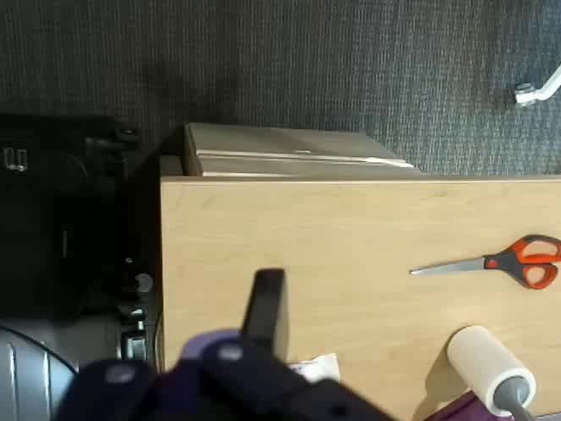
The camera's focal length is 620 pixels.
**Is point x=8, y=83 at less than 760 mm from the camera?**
nope

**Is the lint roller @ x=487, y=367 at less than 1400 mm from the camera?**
yep

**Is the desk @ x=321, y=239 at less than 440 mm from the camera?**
nope

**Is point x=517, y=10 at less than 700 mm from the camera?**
nope

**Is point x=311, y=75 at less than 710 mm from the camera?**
nope

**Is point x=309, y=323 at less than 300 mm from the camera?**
nope

